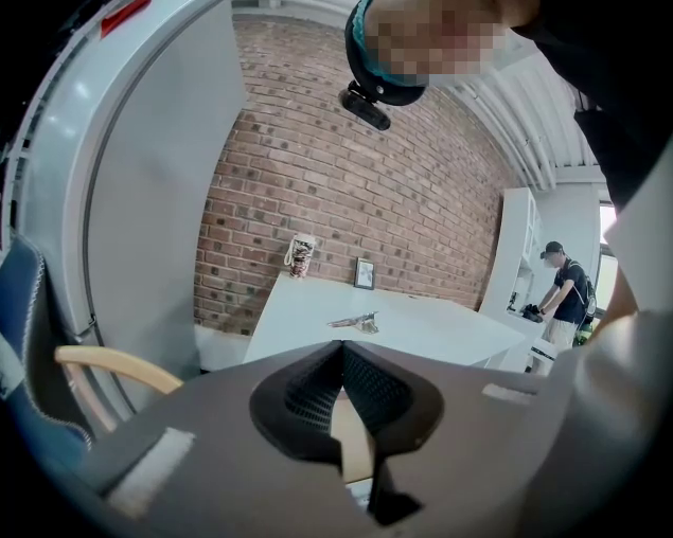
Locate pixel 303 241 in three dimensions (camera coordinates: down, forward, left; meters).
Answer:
(-0.103, 0.598, 0.125)

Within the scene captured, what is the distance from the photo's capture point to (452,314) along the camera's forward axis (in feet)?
2.26

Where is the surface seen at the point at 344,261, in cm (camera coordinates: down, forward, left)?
(-3.9, 78.2, -4.2)

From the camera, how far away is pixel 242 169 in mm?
570

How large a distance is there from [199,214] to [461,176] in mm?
1543

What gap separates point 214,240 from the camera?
60.5 cm

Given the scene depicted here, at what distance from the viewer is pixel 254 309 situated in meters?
0.72

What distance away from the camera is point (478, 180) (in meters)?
0.93

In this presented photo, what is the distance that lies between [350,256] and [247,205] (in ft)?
1.73

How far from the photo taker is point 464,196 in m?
0.92

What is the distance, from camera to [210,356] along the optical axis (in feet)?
2.07

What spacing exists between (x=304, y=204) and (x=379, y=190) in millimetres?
387

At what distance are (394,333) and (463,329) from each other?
13.86 inches

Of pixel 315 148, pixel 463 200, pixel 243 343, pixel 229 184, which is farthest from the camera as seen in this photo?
pixel 463 200

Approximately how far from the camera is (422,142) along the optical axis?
2.447 feet

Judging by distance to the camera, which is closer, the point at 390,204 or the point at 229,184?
the point at 229,184

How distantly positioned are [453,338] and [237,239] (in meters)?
0.89

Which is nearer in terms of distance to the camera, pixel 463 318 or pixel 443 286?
pixel 463 318

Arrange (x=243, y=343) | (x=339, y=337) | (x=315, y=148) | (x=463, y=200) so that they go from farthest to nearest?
1. (x=463, y=200)
2. (x=243, y=343)
3. (x=315, y=148)
4. (x=339, y=337)

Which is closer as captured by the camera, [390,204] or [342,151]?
[342,151]

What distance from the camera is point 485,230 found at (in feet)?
3.47

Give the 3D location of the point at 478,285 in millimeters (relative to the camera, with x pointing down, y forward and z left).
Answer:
(157, 1168, -1285)

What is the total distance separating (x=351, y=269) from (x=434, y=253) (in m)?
0.57
